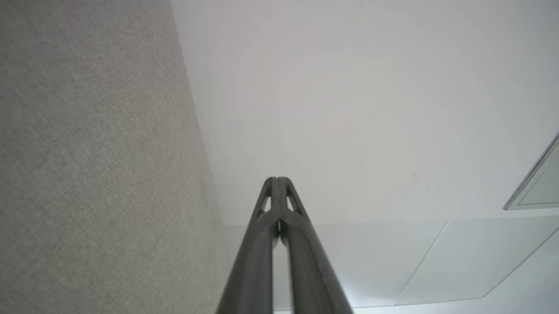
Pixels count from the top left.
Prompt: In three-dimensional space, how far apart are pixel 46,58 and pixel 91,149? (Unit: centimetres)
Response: My estimate is 6.6 cm.

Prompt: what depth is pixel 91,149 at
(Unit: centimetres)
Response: The depth is 15.8 cm.

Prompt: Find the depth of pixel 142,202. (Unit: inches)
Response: Approximately 8.4 in.

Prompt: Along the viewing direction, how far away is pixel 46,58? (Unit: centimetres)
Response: Looks like 12.6 cm.

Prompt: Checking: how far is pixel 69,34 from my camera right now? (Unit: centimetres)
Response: The depth is 14.1 cm.

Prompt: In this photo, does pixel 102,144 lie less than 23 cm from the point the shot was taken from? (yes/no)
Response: yes

